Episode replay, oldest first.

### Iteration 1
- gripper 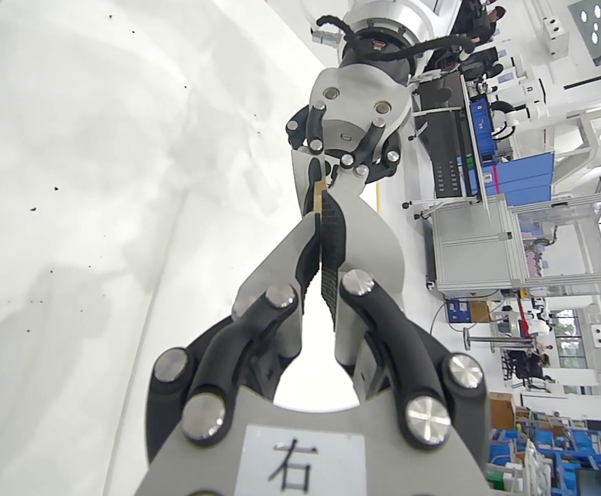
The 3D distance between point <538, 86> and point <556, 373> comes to 545.0 centimetres.
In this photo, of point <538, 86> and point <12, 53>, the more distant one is point <538, 86>.
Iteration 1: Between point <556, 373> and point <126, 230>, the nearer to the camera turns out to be point <126, 230>.

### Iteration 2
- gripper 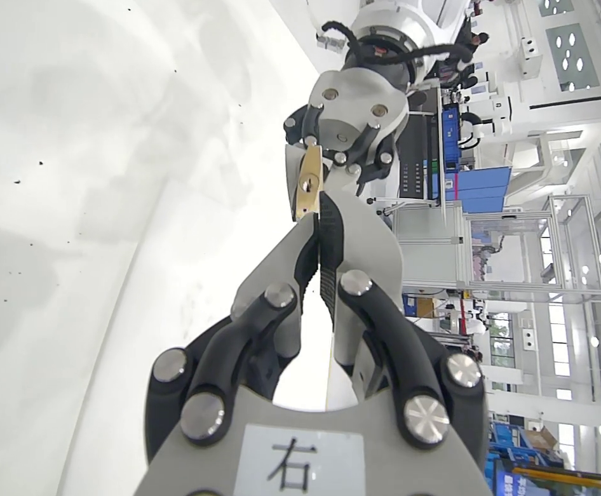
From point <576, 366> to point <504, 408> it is 141.5 centimetres.
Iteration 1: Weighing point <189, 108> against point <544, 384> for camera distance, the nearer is point <189, 108>.
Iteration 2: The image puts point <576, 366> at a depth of 490.2 centimetres.
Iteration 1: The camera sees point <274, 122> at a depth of 40.1 centimetres.
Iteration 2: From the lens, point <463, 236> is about 308.4 centimetres away.
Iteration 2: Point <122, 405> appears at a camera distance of 25.9 centimetres.
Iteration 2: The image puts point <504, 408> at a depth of 541.7 centimetres.
